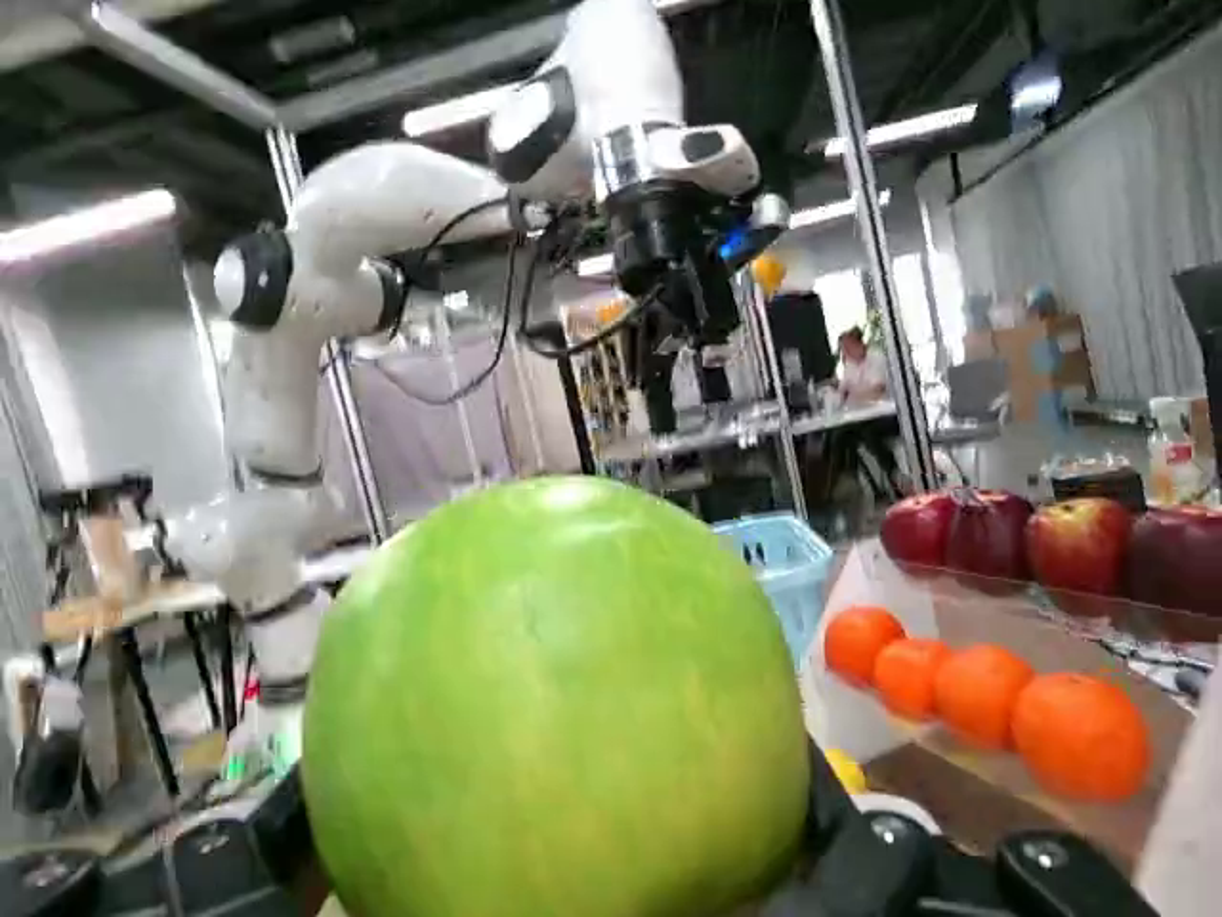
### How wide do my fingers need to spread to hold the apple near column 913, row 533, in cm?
approximately 6.0 cm

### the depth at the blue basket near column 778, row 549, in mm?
approximately 1082 mm

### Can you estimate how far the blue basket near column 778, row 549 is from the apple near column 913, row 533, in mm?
approximately 424 mm

